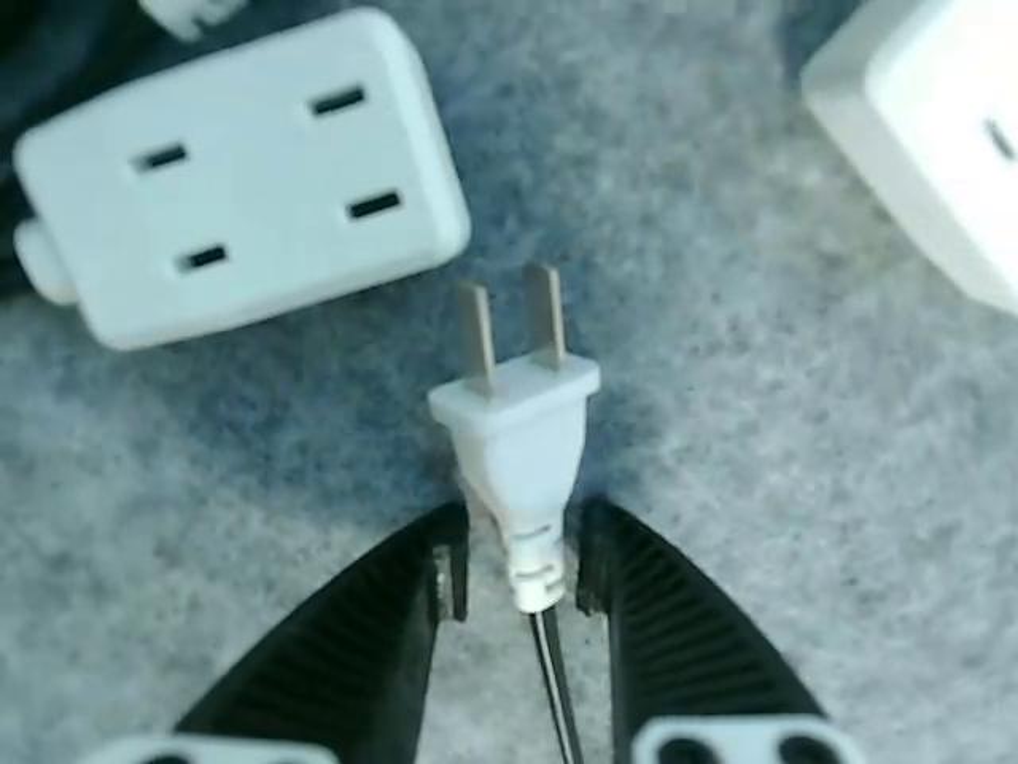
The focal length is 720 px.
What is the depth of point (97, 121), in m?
0.09
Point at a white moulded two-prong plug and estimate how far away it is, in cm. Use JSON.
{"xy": [519, 422], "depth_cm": 10.4}
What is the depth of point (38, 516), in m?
0.12
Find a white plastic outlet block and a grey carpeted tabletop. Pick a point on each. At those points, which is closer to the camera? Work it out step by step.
White plastic outlet block: pixel (239, 175), depth ≈ 9.1 cm
Grey carpeted tabletop: pixel (762, 398), depth ≈ 12.9 cm
Comparison: 9.1 < 12.9
Closer to the camera: white plastic outlet block
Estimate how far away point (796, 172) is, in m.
0.12
